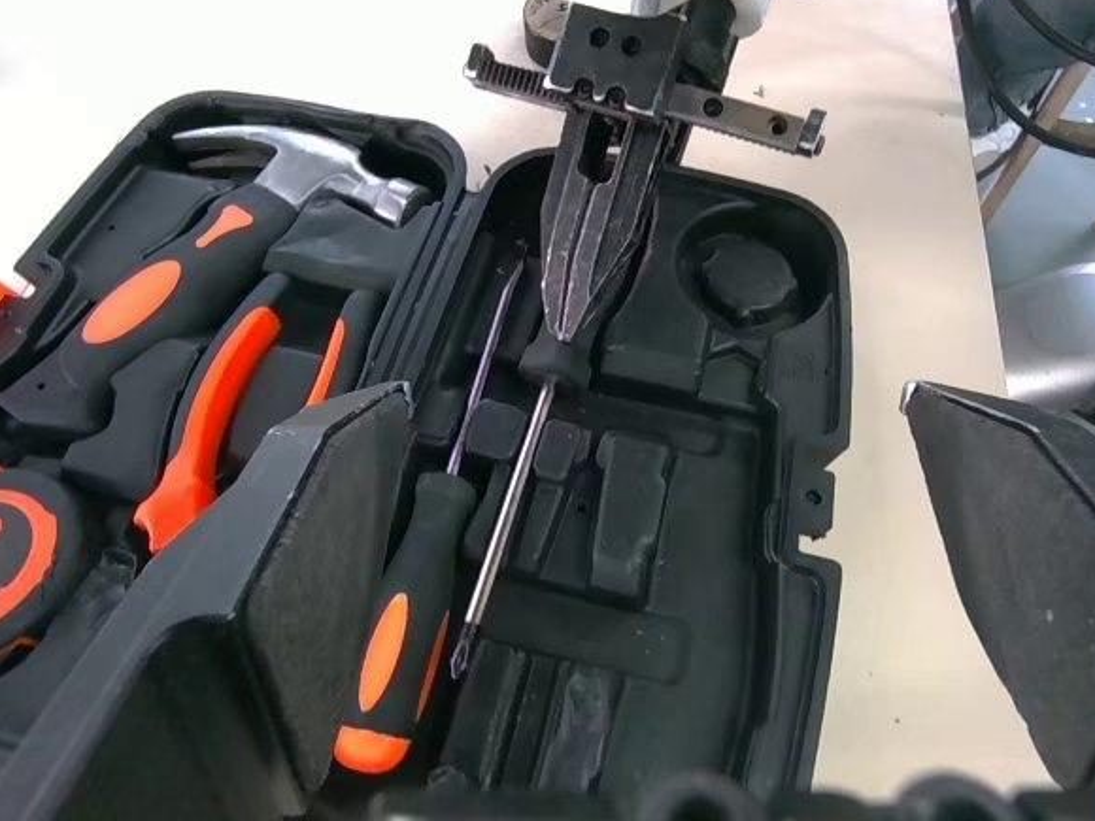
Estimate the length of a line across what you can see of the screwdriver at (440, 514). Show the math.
True size ~ 15.1 cm
Edge pixels: (368, 772), (508, 276)
Apparent size = sqrt((508 - 368)**2 + (772 - 276)**2) = 515 px
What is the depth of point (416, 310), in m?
0.24
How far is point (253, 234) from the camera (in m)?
0.25
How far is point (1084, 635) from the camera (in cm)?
6.6
